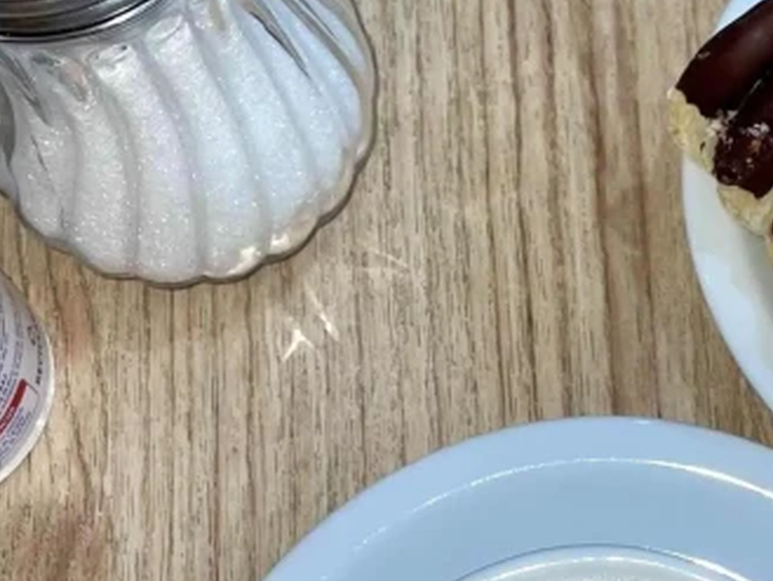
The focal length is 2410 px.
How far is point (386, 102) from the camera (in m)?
0.530
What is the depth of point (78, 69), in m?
0.448
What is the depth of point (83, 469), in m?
0.501
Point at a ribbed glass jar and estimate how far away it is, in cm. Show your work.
Position in the image: (184, 116)
Endpoints: (1, 187), (367, 45)
Size in the image = sqrt((367 - 1)^2 + (187 - 45)^2) = 393 px
True size ≈ 7.8 cm
Distance from the camera = focal length * true size / size in the image = 2410 * 7.8 / 393 = 47.8 cm
